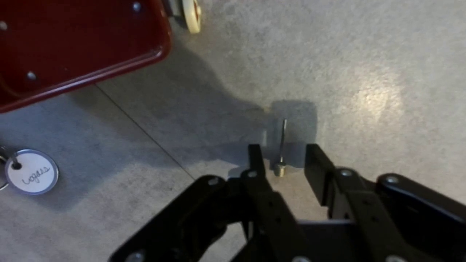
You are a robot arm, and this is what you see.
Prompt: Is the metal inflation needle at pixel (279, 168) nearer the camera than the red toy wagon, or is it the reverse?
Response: For the metal inflation needle at pixel (279, 168) versus the red toy wagon, closer to the camera is the red toy wagon.

